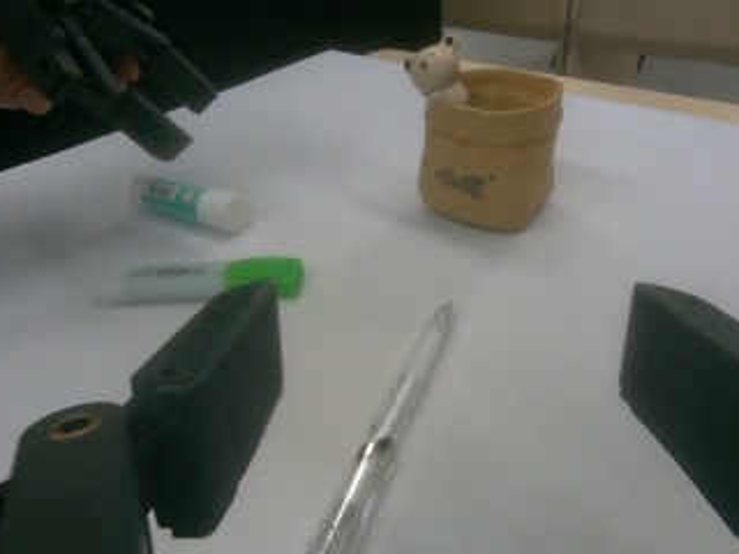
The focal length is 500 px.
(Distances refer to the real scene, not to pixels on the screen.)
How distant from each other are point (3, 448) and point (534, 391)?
23.2 centimetres

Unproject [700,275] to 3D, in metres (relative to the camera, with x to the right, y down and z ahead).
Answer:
(0.174, -0.001, 0.251)

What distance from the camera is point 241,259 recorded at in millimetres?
293

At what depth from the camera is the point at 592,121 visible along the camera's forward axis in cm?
40.8

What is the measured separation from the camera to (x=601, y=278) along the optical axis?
0.26 metres

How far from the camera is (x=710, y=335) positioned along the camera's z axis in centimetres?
7.5

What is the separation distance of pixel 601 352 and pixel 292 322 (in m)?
0.15

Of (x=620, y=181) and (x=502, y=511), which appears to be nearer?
(x=502, y=511)

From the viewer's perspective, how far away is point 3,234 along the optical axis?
14.96 inches

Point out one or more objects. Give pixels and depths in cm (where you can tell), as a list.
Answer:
- clear pen [389, 425]
- tan pouch-shaped holder [493, 151]: 27.1 cm

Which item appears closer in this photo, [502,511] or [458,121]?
[502,511]

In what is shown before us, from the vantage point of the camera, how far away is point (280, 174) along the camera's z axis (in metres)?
0.40

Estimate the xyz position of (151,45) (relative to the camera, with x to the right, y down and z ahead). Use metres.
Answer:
(-0.142, -0.152, 0.338)

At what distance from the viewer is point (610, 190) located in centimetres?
32.5

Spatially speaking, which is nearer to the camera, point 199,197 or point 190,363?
point 190,363

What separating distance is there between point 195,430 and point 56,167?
484mm

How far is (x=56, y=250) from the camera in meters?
0.35

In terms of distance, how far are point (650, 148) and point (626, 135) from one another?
0.092 feet
